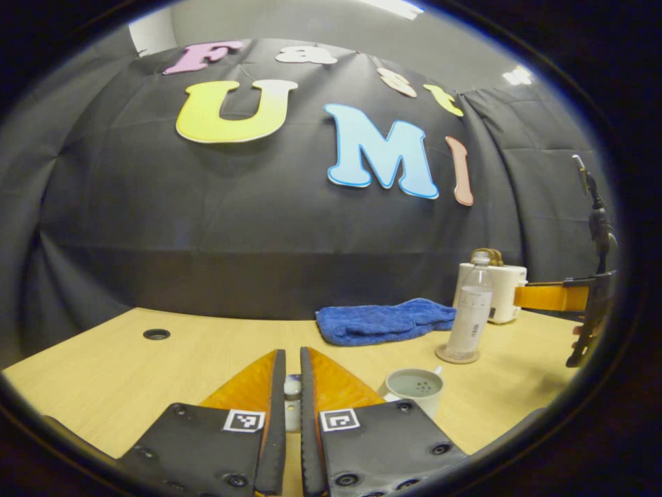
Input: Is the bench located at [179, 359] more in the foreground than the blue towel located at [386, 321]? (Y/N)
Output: Y.
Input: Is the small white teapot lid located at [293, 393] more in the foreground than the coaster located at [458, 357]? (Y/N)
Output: Y.
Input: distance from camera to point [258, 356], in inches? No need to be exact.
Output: Roughly 12 inches.
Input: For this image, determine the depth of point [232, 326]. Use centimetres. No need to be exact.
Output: Somewhere near 42 centimetres.
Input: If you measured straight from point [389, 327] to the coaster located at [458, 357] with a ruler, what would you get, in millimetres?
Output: Around 170 millimetres, point to point.
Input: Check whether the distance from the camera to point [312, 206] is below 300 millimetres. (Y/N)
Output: N.
